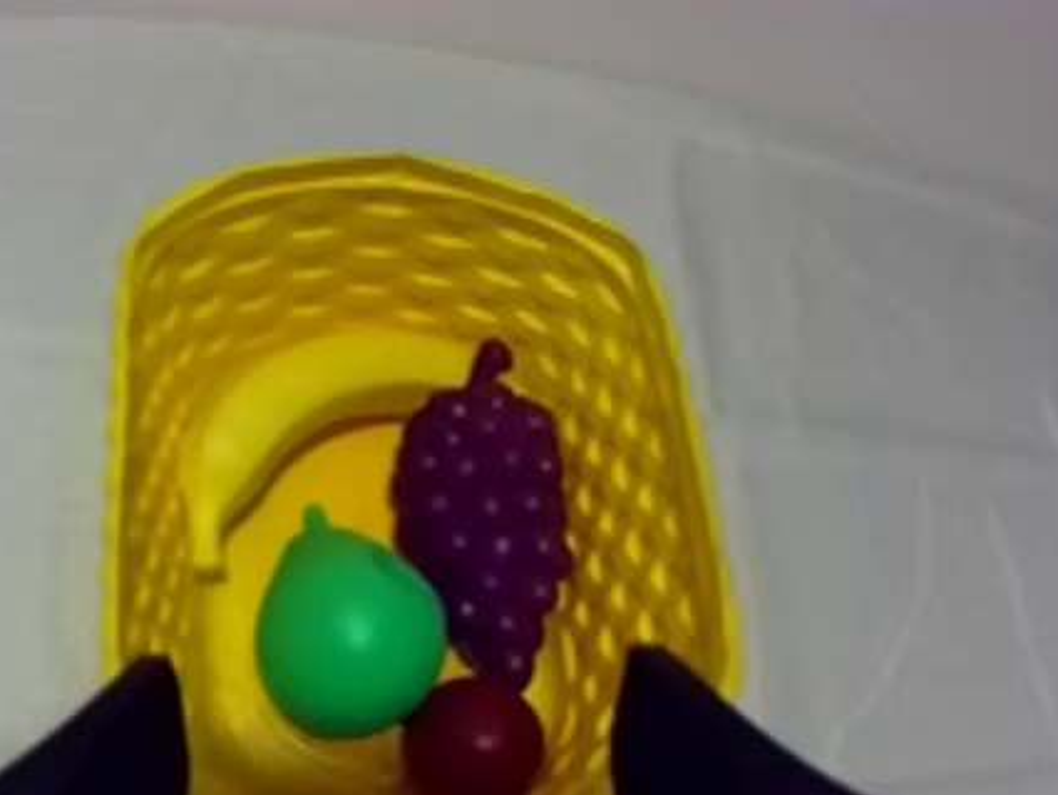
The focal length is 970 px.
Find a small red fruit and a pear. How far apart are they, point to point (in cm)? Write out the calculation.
Small red fruit: pixel (473, 741), depth ≈ 30.4 cm
Pear: pixel (348, 632), depth ≈ 28.9 cm
Gap across the image ≈ 5.4 cm
Depth gap = 30.4 - 28.9 = 1.5 cm
Distance = √(gap across the image² + depth gap²) = √(5.4² + 1.5²) = 5.6 cm
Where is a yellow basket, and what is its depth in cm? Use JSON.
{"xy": [398, 187], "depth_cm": 32.1}
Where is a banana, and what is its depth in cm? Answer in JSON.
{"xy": [259, 408], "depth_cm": 33.8}
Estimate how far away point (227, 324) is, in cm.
34.6
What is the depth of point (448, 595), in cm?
33.5
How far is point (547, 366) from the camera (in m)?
0.374
